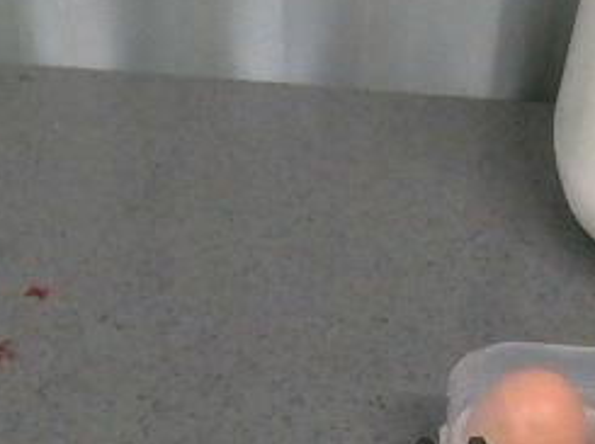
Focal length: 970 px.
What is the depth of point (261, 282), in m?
0.49
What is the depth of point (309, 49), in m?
0.69
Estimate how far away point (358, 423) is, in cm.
39.6
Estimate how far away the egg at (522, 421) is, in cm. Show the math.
Real size ≈ 3.9 cm
Opposite edges: (470, 419), (586, 424)
Size in the image = √((586 − 470)² + (424 − 419)²) = 116 px
Distance from the camera = focal length × real size / size in the image = 970 × 3.9 / 116 = 32.6 cm
